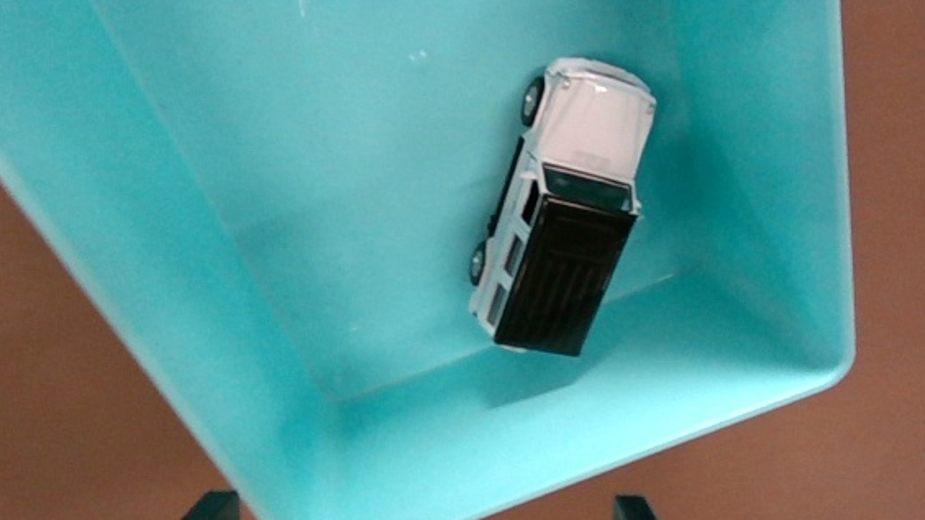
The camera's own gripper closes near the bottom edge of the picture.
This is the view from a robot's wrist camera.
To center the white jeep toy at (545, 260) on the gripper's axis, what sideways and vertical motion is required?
It's 0.042 m right and 0.055 m up in the gripper's frame.

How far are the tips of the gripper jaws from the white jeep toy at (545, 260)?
My estimate: 0.131 m.

